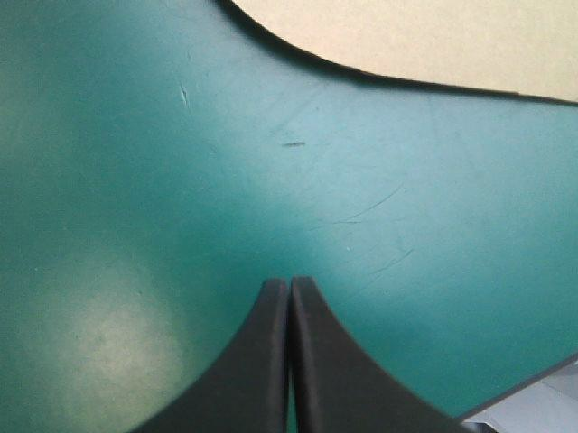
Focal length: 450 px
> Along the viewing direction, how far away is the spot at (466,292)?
Along the camera's viewing axis, the spot at (466,292) is 0.18 metres out.
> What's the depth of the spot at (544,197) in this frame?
The camera is separated from the spot at (544,197) by 0.19 metres.
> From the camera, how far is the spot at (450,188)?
From where the picture was taken, the spot at (450,188) is about 0.19 metres away.
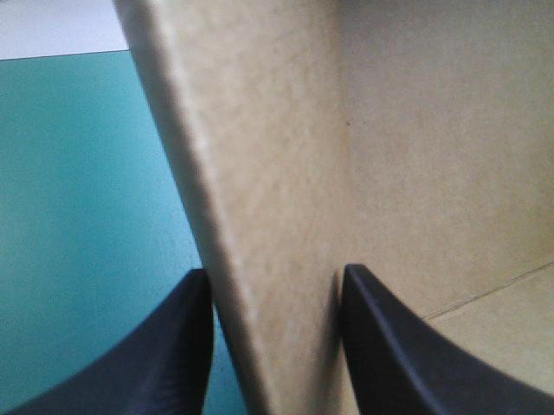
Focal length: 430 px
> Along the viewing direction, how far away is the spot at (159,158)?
Along the camera's viewing axis, the spot at (159,158) is 0.49 metres out.
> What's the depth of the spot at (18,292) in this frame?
The camera is separated from the spot at (18,292) by 0.41 metres.
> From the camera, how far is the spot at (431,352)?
From where the picture was taken, the spot at (431,352) is about 0.07 metres away.
